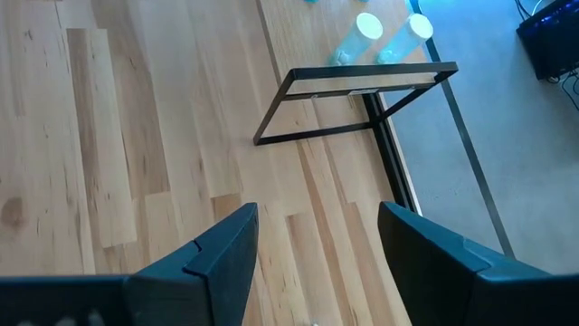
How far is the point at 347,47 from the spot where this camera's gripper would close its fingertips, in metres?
0.211

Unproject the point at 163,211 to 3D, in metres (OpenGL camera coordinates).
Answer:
(-0.158, -0.058, -0.349)

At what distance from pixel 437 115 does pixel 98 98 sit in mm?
1784

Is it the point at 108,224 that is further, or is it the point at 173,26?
the point at 173,26

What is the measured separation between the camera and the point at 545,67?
2.192 meters

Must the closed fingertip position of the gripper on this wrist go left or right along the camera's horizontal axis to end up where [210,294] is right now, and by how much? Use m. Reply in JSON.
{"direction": "left", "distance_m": 0.028}

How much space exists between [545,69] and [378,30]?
2.722m

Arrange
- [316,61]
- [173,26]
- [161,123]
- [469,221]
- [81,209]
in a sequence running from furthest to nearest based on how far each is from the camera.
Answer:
[469,221], [173,26], [161,123], [81,209], [316,61]

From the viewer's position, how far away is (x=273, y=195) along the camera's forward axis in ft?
1.314

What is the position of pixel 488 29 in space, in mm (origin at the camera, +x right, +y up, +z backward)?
(1420, 978, -2132)

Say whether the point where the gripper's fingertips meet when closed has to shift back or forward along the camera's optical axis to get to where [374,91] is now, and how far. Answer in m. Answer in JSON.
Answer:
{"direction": "forward", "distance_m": 0.214}

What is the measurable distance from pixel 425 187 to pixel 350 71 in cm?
149.1

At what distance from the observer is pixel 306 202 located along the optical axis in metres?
0.414

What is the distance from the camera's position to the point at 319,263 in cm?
39.9

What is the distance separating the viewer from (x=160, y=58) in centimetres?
39.5

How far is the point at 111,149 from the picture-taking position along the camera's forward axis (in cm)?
34.7

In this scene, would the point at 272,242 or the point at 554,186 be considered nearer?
the point at 272,242

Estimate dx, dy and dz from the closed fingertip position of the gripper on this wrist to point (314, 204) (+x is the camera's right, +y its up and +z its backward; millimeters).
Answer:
(16, -40, -308)

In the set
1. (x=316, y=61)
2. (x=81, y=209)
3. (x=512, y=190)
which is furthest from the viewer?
(x=512, y=190)

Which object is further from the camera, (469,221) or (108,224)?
(469,221)

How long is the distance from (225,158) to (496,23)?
262.2cm

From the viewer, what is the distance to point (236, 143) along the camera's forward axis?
40.1 cm

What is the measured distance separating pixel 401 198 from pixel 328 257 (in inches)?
5.75

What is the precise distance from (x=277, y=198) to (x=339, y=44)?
211mm

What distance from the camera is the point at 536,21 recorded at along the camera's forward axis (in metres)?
2.180

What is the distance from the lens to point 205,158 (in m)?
0.381

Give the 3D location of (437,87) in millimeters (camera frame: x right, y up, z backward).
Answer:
(880, 467, -1810)
